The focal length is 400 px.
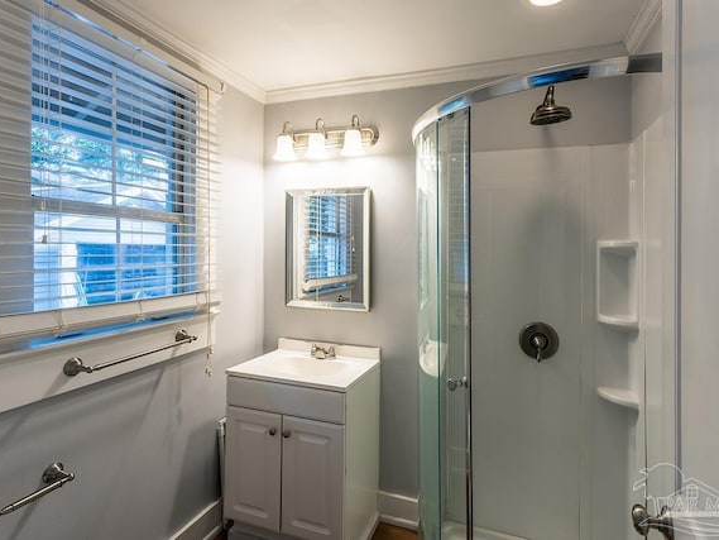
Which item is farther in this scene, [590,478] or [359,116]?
[359,116]

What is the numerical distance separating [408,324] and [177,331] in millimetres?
1141

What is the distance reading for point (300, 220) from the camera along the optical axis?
2.38 m

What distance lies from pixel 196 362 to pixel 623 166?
212 cm

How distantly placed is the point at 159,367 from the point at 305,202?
1158 millimetres

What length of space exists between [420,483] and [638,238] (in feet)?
4.69

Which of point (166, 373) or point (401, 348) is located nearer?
point (166, 373)

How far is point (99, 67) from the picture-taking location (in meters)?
1.46

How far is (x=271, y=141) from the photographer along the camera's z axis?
7.97 ft

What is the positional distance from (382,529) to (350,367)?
875 mm

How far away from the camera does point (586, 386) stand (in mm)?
1851

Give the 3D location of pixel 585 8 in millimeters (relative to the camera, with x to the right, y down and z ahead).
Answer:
(854, -988, 1539)

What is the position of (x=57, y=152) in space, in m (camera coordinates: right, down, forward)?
(-0.98, -0.38, 1.30)

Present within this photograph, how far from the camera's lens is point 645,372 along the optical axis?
164cm

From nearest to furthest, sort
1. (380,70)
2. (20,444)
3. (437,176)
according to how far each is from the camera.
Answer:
(20,444), (437,176), (380,70)

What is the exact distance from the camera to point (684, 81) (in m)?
0.68

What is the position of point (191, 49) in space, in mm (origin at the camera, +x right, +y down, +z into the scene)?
(-770, -1007, 1846)

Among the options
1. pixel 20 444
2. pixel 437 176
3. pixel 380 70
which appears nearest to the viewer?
pixel 20 444

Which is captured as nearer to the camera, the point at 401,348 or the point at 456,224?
the point at 456,224

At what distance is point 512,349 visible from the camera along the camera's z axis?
1.98 metres

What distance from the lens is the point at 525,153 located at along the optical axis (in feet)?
6.31

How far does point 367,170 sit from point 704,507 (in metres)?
1.93

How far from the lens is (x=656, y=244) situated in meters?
1.53
